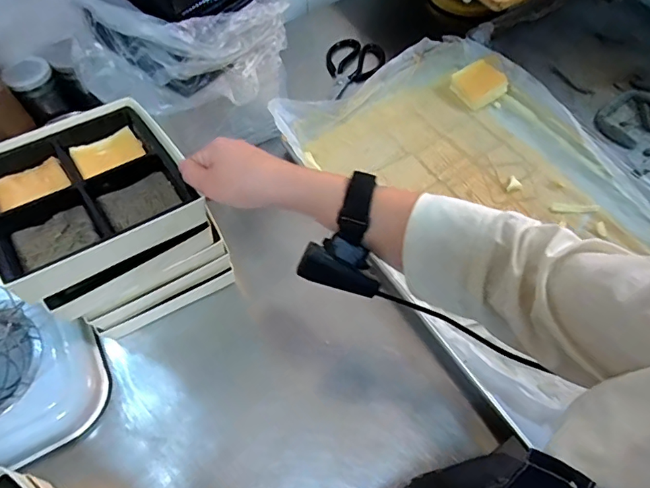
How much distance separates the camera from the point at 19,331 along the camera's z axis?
55.6 cm

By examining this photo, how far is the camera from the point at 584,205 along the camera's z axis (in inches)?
26.31

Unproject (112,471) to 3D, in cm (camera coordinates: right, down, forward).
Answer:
(-23.3, 25.1, 53.0)

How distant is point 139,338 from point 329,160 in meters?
0.373

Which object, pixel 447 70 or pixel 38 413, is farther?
pixel 447 70

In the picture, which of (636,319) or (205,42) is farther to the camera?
(205,42)

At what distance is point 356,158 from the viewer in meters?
0.740

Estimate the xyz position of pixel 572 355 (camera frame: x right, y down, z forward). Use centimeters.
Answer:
(16.3, 7.3, 30.6)

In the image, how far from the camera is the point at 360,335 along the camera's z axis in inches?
23.71

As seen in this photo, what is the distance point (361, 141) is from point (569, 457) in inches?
22.77

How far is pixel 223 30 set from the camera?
520 mm

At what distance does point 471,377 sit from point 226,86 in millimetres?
463

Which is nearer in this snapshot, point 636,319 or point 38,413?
point 636,319

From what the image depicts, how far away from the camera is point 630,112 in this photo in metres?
0.752

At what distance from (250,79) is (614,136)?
56.4cm

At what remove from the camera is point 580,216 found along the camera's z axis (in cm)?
66.3

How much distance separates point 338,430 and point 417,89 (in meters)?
0.567

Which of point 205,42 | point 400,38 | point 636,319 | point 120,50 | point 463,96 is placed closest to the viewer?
point 636,319

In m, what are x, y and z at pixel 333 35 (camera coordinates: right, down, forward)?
(0.019, -0.467, 1.060)

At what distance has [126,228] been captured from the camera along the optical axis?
1.456 ft

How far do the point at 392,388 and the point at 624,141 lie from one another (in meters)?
0.536

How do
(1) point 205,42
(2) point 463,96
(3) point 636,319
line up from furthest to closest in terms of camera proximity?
(2) point 463,96 > (1) point 205,42 > (3) point 636,319

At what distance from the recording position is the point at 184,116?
23.69 inches
